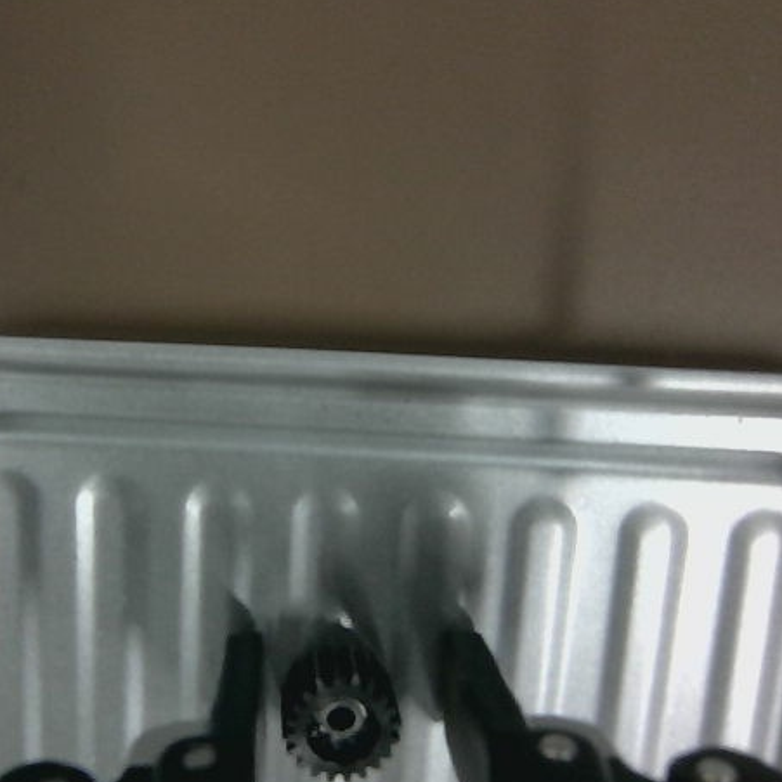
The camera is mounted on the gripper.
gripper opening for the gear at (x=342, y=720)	0.9 inches.
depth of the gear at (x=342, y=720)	5.9 inches.
